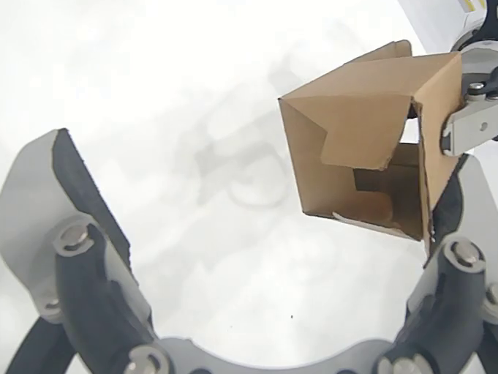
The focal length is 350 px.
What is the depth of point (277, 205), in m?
0.369
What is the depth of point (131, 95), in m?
0.298
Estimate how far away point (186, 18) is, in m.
0.352
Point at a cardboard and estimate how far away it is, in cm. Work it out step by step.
Location: (345, 121)
Opposite edges: (280, 109), (439, 147)
Size in pixels = sqrt((439 - 280)**2 + (147 - 109)**2) = 163 px
True size ~ 8.9 cm
Depth = focal length * true size / size in pixels = 350 * 8.9 / 163 = 19.1 cm
